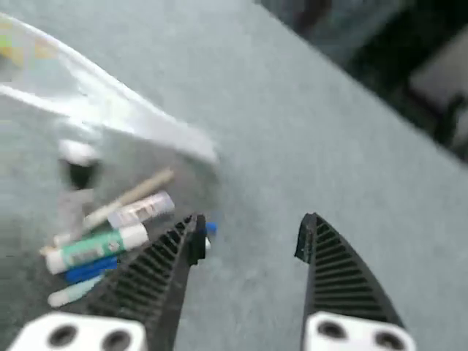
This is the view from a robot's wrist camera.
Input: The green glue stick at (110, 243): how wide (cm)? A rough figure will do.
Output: It measures about 2 centimetres.
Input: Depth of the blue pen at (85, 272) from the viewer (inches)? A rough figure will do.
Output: That's 11 inches.
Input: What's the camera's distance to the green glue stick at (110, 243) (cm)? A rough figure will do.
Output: Estimated at 29 centimetres.
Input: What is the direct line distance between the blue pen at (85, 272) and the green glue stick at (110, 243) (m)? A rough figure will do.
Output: It's about 0.03 metres.
